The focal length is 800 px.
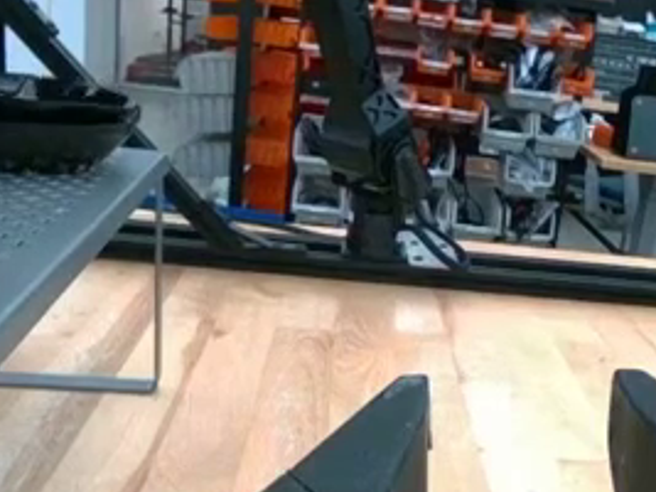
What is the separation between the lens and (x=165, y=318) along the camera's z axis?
65.2cm

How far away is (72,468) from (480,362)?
30.3cm

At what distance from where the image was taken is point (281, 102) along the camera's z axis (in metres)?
2.687

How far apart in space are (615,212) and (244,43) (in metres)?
1.583

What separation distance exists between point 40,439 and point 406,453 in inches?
17.01

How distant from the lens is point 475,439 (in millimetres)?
493

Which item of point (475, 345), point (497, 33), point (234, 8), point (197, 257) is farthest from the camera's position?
point (234, 8)

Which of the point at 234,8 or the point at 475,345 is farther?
the point at 234,8

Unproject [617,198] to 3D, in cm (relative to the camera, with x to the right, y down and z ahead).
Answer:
(117.6, -19.4, 310.3)

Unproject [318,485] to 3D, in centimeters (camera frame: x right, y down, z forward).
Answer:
(-0.1, 2.2, 7.2)

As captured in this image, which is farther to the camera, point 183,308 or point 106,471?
point 183,308

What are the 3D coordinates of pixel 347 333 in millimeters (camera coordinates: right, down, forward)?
(18, 71, 649)

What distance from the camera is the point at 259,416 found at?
50.6 centimetres

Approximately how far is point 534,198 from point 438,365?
1.821 metres

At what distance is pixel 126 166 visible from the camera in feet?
1.463

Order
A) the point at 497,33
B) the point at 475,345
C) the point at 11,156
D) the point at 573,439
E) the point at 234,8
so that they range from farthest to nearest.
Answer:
the point at 234,8, the point at 497,33, the point at 475,345, the point at 573,439, the point at 11,156

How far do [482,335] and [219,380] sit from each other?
232mm

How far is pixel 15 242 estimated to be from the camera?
0.303m

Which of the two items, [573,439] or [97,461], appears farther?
[573,439]

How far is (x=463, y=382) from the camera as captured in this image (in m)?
0.571

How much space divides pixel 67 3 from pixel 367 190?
13.662 feet

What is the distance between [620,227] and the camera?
3.003m

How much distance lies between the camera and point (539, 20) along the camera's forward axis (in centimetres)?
223.4
